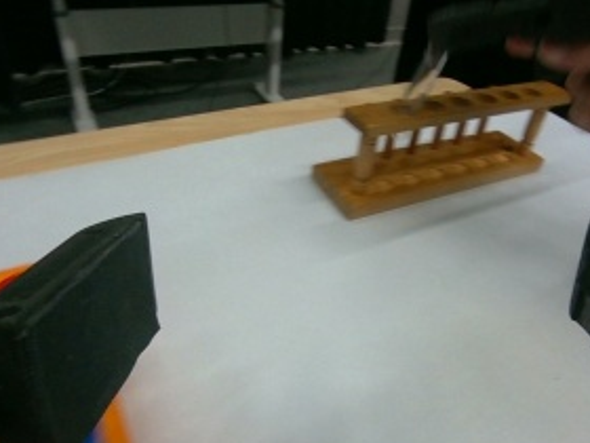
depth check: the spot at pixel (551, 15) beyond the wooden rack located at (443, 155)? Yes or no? No.
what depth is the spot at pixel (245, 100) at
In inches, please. About 78.3 inches.
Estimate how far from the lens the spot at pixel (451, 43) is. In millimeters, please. About 295 millimeters.
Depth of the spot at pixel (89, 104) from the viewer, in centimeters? About 182.8 centimeters.
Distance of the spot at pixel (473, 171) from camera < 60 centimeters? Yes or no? Yes.
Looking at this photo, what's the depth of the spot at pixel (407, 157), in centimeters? About 43.6 centimeters.
